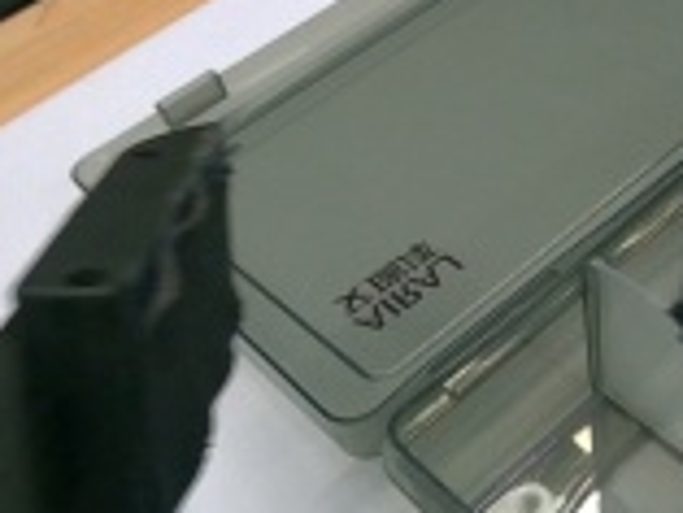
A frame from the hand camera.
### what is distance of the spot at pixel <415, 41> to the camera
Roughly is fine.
29 cm or so.

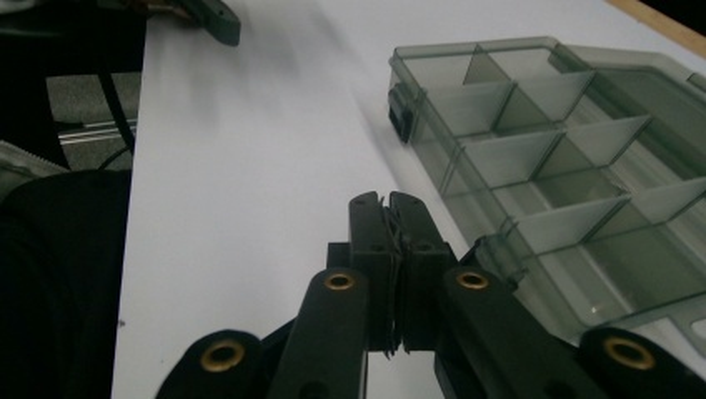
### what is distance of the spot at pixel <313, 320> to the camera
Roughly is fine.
6 cm or so.

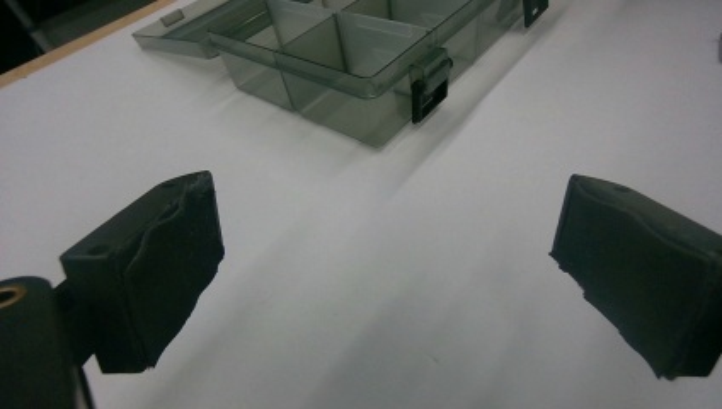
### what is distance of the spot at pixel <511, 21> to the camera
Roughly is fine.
25 cm or so.

